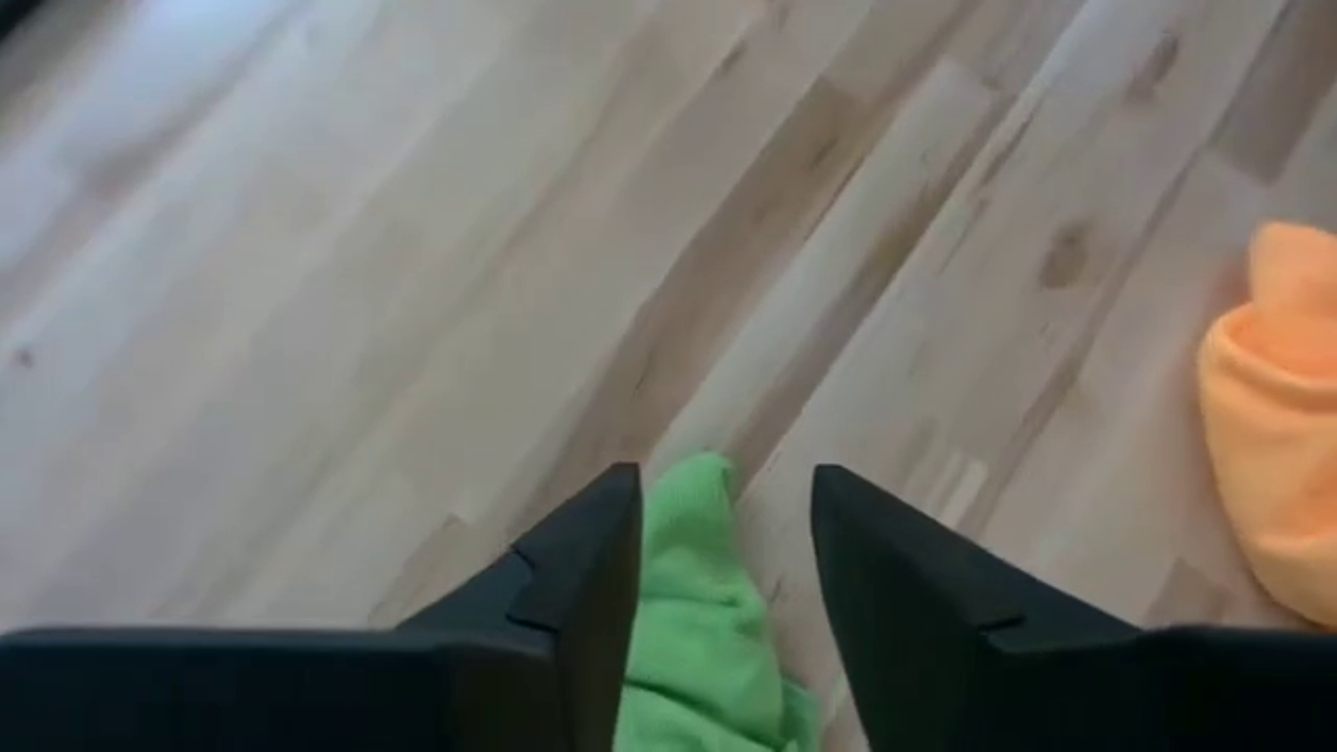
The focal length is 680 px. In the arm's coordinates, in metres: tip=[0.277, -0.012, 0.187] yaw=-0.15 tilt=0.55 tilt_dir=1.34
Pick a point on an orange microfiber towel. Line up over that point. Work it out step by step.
Orange microfiber towel: pixel (1269, 345)
Where the gripper would land: (680, 512)
Offset right in the image ≈ 0.261 m
Offset up in the image ≈ 0.072 m
Image right, in the arm's axes = (cos(yaw), sin(yaw)) = (cos(-0.15), sin(-0.15)) = (0.989, -0.149)
Image up, in the arm's axes = (-sin(yaw), cos(yaw)) = (0.149, 0.989)
Move = offset right × image right + offset up × image up = 0.261 × (0.989, -0.149) + 0.072 × (0.149, 0.989) = (0.269, 0.032) m
New position = tip + move = (0.277, -0.012) + (0.269, 0.032) = (0.546, 0.020) m
Length of the move = √(0.269² + 0.032²) = 0.271 m
Lined up before moving (within 0.02 m)? 0.271 ≥ 0.02, so no
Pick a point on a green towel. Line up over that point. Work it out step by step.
Green towel: pixel (713, 700)
Where the gripper would land: (680, 512)
Offset right in the image ≈ 0.012 m
Offset up in the image ≈ -0.070 m
Image right, in the arm's axes = (cos(yaw), sin(yaw)) = (cos(-0.15), sin(-0.15)) = (0.989, -0.149)
Image up, in the arm's axes = (-sin(yaw), cos(yaw)) = (0.149, 0.989)
Move = offset right × image right + offset up × image up = 0.012 × (0.989, -0.149) + (-0.070) × (0.149, 0.989) = (0.001, -0.071) m
New position = tip + move = (0.277, -0.012) + (0.001, -0.071) = (0.278, -0.083) m
Length of the move = √(0.001² + (-0.071)²) = 0.071 m
Lined up before moving (within 0.02 m)? 0.071 ≥ 0.02, so no
